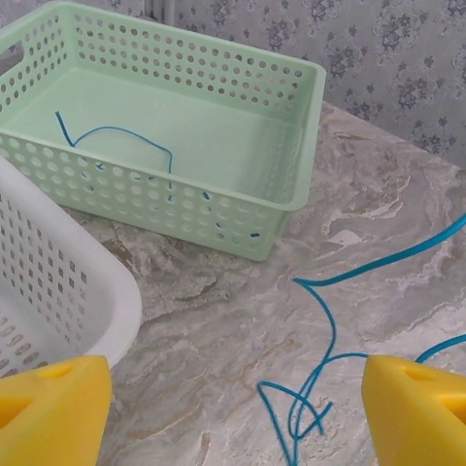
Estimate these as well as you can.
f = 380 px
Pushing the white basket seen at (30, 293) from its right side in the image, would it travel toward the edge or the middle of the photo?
the edge

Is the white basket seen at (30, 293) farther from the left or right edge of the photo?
right

